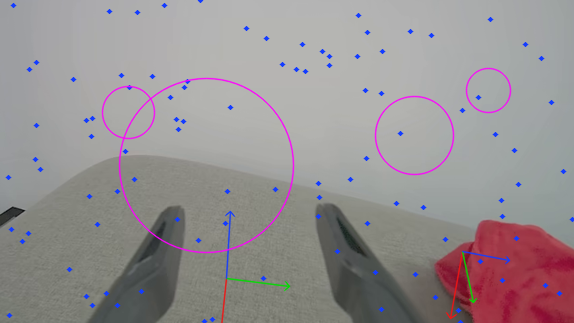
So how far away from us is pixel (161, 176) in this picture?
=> 42.1 cm
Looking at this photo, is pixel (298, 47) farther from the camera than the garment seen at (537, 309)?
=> yep
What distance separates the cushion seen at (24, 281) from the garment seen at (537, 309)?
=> 38.0 cm
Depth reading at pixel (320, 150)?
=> 59.6 cm
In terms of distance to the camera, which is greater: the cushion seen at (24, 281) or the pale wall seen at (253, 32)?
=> the pale wall
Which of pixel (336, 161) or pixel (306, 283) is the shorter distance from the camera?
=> pixel (306, 283)
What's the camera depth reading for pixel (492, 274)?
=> 25.4 cm
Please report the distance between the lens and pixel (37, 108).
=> 58.9 cm
